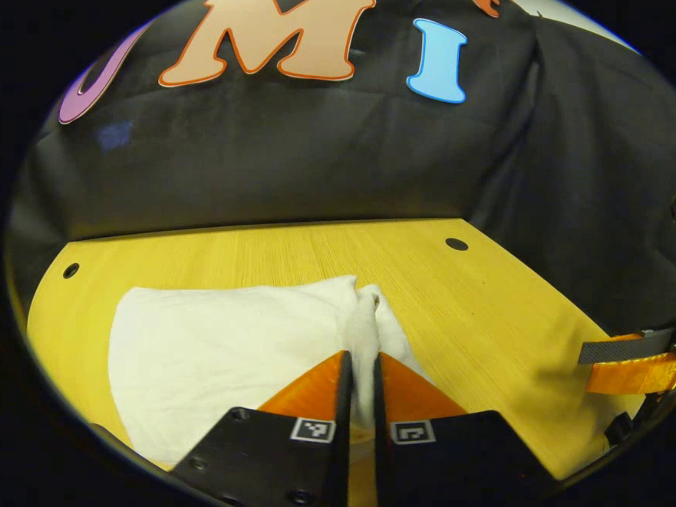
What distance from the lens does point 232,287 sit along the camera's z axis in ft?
1.06

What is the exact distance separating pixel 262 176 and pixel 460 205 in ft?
1.61

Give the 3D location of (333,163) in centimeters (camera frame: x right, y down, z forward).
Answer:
(-1.2, -18.9, 42.9)

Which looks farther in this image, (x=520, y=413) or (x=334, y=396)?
(x=520, y=413)

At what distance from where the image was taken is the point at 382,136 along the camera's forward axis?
416 mm

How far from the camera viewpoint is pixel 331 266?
0.40 m

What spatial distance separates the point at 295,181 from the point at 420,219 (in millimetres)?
329

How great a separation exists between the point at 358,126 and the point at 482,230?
1.629ft

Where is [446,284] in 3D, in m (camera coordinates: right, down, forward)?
(0.182, 0.061, 0.380)

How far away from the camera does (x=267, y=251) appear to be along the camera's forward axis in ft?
1.36

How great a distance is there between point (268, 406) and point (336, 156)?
0.44 meters

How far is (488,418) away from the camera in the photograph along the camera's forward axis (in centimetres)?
5.6

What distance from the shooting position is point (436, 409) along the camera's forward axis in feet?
0.24

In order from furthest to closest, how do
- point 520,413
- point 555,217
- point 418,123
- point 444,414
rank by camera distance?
point 555,217, point 418,123, point 520,413, point 444,414

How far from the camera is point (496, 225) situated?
25.33 inches

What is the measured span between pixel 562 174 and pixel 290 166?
0.75 m

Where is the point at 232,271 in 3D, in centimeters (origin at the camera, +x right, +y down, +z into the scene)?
(-16.3, 3.2, 35.4)

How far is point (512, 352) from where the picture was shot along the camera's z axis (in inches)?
10.00

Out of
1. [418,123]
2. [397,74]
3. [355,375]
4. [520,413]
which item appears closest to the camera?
[355,375]

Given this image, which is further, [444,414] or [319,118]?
[319,118]

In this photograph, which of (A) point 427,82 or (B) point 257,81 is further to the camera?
(A) point 427,82

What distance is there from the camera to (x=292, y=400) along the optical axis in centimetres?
8.6

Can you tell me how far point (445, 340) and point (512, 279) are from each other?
255 mm
